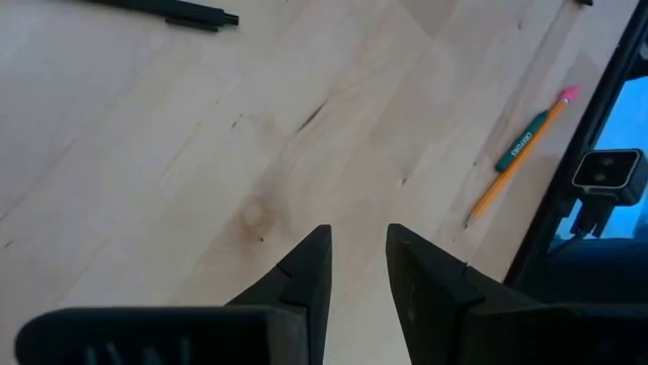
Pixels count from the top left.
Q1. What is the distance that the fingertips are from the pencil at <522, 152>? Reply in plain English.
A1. roughly 26.3 centimeters

